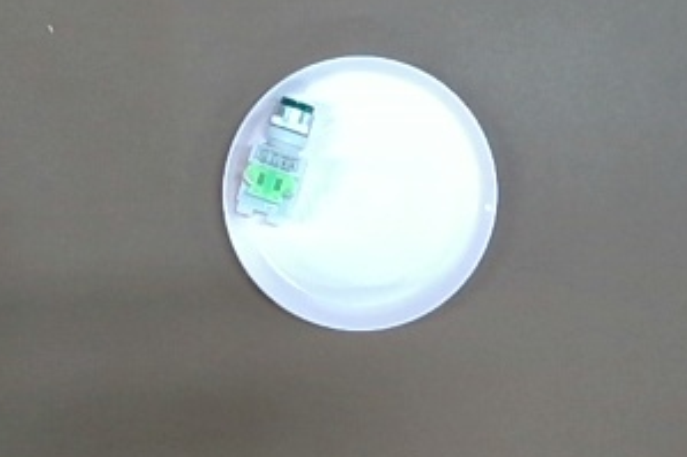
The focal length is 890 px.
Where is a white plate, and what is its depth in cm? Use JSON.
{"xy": [384, 235], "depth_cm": 61.4}
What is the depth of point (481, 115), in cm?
60.7
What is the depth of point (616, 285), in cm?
61.6
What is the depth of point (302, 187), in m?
0.612
